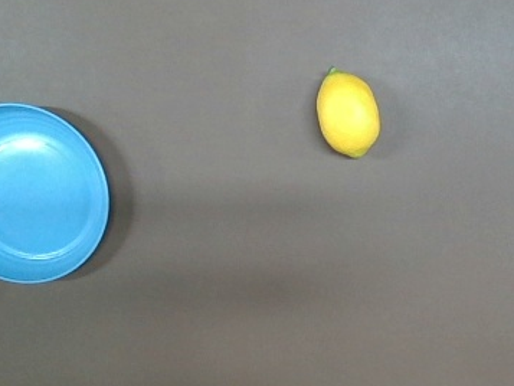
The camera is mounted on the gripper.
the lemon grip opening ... 6.0 centimeters
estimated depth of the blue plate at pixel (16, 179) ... 61.6 centimeters
